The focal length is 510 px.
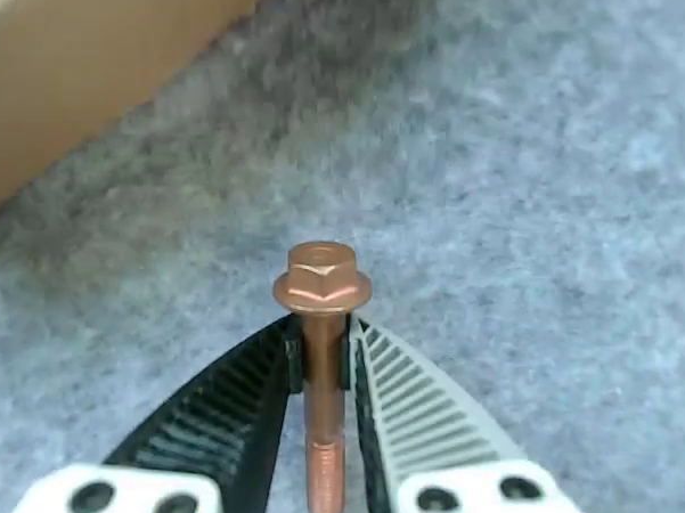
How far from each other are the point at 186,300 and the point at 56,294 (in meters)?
0.04

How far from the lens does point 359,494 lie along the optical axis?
138mm

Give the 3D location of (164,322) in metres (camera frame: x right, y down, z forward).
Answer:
(-0.047, 0.017, 0.135)

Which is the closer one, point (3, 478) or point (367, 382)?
point (367, 382)

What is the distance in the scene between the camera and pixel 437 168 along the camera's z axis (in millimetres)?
126

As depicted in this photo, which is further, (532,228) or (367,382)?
(532,228)

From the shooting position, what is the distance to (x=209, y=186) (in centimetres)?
13.0

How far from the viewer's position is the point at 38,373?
138 mm

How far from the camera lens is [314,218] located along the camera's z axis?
0.426ft

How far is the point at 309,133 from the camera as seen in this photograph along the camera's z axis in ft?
0.42

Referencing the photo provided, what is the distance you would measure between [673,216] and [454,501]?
91 mm

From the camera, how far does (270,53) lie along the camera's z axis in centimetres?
12.6

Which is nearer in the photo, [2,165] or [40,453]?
[2,165]

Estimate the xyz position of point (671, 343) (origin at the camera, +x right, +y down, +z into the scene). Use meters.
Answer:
(0.081, 0.021, 0.128)

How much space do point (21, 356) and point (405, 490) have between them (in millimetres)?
116

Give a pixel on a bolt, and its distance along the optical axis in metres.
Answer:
(323, 287), 0.103 metres

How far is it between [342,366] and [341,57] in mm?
73

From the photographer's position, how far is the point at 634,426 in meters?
0.13
